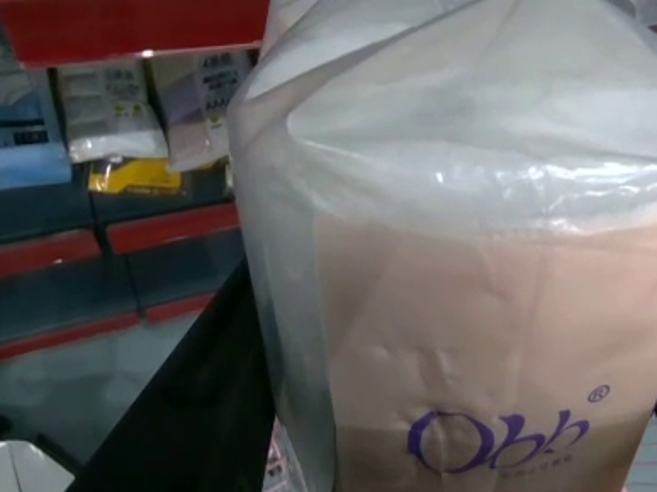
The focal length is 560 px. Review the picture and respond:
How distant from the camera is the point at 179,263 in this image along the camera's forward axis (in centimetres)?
106.3

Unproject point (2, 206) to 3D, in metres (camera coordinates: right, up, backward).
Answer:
(-0.347, 0.042, -0.656)

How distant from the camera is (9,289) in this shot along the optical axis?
991 mm

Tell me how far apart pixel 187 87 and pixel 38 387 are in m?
0.657

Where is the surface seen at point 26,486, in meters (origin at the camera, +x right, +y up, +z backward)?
(-0.430, -0.348, -0.860)

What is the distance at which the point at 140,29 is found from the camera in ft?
0.999

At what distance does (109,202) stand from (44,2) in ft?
1.383

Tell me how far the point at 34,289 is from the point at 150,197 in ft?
1.418

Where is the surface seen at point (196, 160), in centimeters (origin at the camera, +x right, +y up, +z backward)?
(-15.1, 9.9, -67.9)

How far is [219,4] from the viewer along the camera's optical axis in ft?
1.005

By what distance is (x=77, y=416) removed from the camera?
41.28 inches

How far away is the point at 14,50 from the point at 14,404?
0.899 m

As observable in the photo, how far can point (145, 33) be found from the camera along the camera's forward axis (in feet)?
1.006

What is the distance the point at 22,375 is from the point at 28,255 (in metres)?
0.461

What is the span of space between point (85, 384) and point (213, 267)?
30.1 centimetres

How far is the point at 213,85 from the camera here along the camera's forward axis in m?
0.661

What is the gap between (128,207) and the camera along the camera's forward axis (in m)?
0.688

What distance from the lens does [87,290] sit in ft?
3.345
